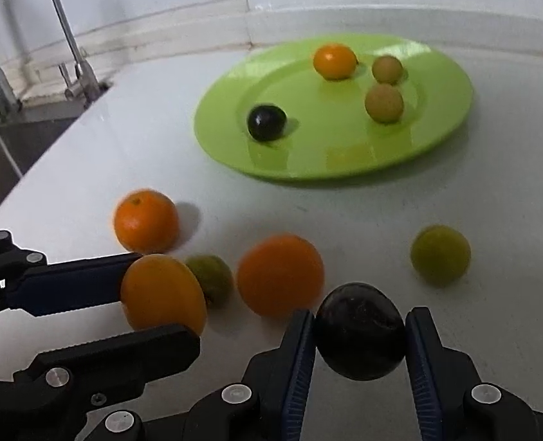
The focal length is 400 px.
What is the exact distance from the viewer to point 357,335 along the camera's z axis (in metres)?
0.108

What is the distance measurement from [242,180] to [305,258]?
114 millimetres

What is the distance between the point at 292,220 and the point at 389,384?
0.370 ft

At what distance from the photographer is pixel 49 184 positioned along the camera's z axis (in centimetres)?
34.8

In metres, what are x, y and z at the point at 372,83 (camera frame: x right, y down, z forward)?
(0.084, -0.118, 0.318)

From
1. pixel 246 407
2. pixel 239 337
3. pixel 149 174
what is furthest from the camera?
pixel 149 174

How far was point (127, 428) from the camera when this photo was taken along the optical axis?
0.235ft

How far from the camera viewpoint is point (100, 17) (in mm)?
510

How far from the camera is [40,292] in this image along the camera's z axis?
12.9cm

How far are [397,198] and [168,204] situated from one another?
0.138 m

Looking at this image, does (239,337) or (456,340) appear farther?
(239,337)

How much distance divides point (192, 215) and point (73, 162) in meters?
0.186

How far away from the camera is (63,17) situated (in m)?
0.412

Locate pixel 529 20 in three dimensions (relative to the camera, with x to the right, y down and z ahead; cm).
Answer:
(24.9, -20.6, 30.0)

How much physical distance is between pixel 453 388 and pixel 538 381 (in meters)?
0.098

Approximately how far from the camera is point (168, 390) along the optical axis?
0.177 m

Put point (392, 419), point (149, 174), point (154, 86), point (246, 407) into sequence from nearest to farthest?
point (246, 407) < point (392, 419) < point (149, 174) < point (154, 86)

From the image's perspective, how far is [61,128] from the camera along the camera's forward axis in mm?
484

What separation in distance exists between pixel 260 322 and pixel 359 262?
2.35 inches

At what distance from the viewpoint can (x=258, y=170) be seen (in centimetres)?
24.7

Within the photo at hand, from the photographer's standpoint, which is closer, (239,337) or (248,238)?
(239,337)

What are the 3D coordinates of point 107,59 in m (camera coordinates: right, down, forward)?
(-0.265, -0.241, 0.544)

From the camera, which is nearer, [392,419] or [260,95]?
[392,419]
